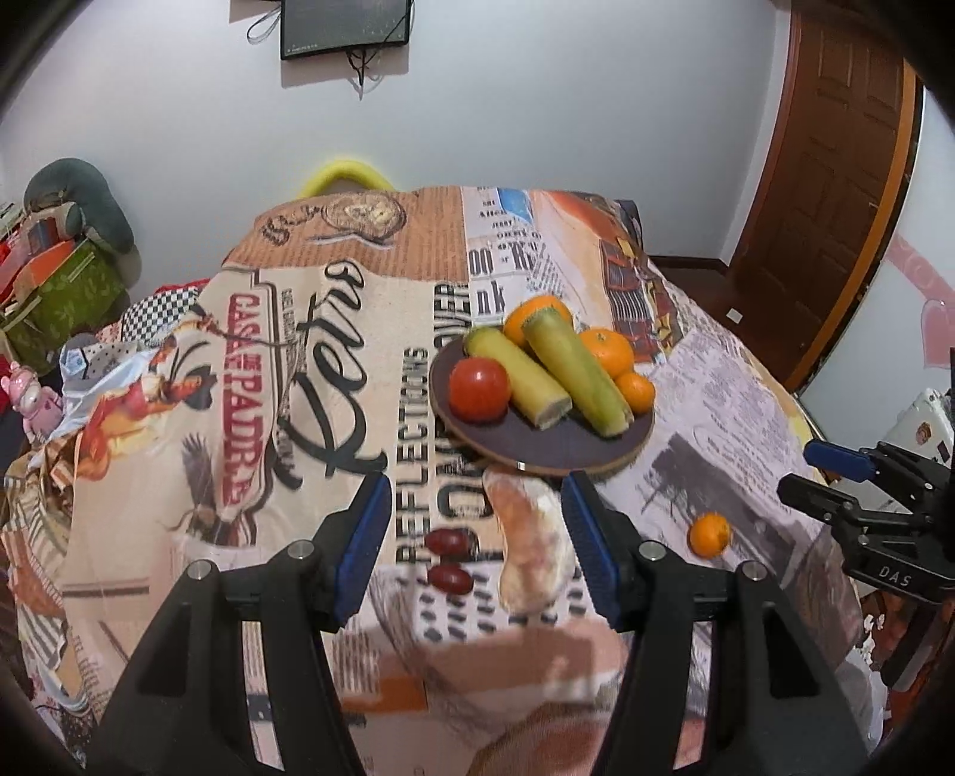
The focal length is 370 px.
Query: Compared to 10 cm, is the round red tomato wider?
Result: No.
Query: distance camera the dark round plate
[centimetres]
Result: 27.0 cm from the camera.
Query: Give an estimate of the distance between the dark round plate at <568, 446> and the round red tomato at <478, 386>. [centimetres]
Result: approx 8.2 cm
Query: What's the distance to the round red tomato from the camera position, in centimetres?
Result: Close to 25.9 cm.
